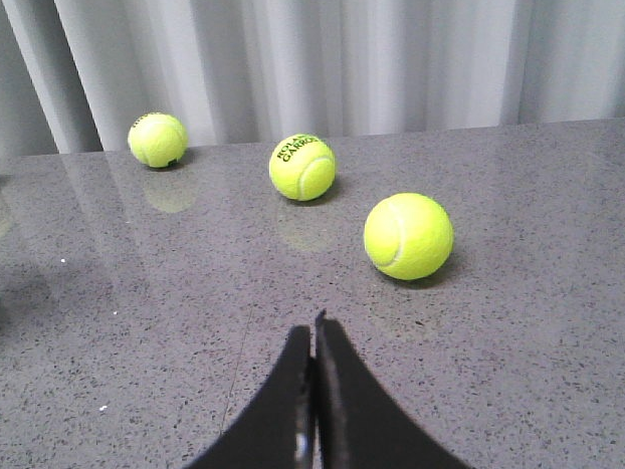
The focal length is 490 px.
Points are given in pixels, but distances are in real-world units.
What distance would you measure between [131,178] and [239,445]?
1.904 feet

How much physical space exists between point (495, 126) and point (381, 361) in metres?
0.448

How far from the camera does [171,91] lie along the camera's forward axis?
662 mm

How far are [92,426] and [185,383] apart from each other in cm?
5.7

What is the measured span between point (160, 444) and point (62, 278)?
0.214 metres

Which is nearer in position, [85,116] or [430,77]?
[430,77]

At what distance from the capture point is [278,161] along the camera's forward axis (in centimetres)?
48.4

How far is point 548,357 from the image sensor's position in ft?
1.035

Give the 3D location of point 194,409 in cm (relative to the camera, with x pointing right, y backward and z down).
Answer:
(-7.2, -30.4, 10.6)

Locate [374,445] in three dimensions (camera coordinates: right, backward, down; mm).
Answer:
(8, -68, 29)

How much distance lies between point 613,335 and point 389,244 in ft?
0.504

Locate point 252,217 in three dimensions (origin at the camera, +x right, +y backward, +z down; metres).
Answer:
(-0.060, -0.495, -0.017)

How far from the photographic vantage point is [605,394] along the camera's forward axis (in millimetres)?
290

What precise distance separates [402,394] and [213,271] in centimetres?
19.4

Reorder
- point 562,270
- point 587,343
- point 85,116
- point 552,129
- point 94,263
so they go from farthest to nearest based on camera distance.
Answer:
point 85,116 → point 552,129 → point 94,263 → point 562,270 → point 587,343

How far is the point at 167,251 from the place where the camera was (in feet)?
1.492

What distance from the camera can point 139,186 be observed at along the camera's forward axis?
58.0cm

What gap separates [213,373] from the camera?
32.7 centimetres

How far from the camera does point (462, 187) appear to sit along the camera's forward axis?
509 mm

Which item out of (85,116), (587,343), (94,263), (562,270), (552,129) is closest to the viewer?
(587,343)

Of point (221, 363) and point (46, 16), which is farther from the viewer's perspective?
point (46, 16)

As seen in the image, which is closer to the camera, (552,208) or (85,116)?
(552,208)

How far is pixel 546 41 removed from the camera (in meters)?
0.614
